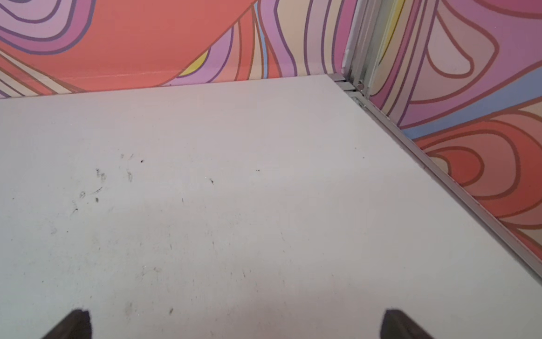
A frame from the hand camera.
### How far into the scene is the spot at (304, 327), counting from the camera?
7.9 inches.

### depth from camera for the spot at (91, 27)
14.2 inches.

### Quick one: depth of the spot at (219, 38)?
16.7 inches.

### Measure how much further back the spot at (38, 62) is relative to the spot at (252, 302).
6.2 inches.

